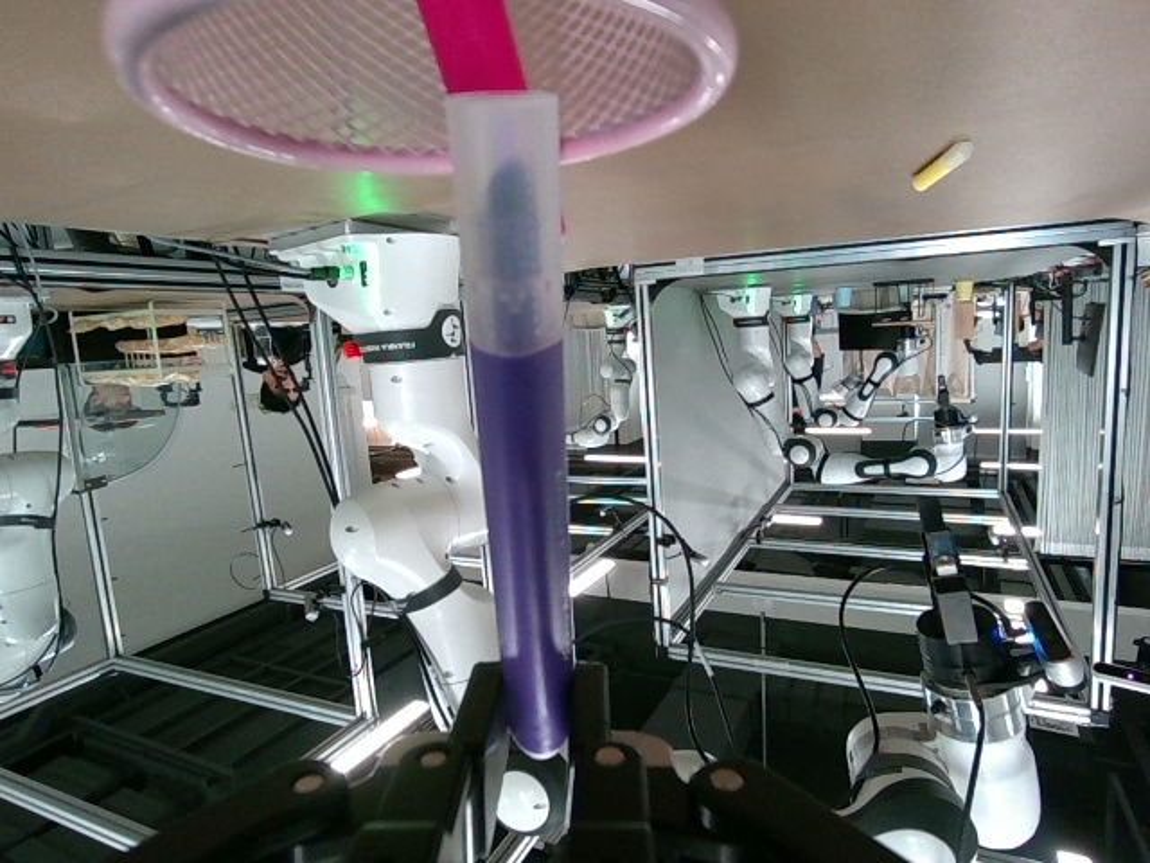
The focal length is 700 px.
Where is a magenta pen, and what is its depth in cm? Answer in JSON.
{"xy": [471, 45], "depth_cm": 8.9}
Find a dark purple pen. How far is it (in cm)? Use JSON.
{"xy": [521, 540], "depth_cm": 11.7}
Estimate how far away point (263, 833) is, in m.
0.098
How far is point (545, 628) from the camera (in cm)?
12.6
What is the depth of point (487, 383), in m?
0.104
